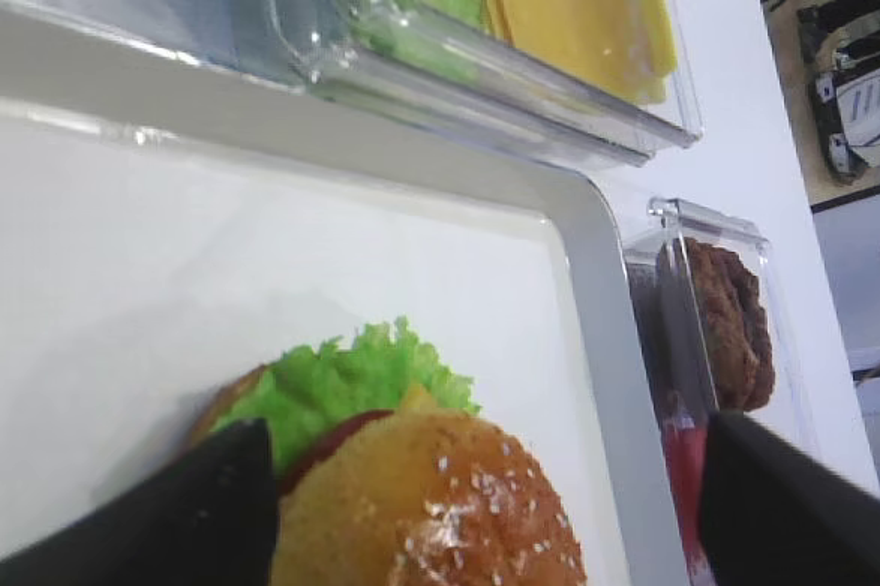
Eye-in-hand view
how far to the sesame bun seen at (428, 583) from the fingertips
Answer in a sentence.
The sesame bun seen at (428, 583) is 26 mm away.
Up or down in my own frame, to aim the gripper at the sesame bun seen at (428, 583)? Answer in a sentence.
In the gripper's frame, pointing straight at the sesame bun seen at (428, 583) requires the gripper to move down.
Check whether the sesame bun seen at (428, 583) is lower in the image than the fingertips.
Yes.
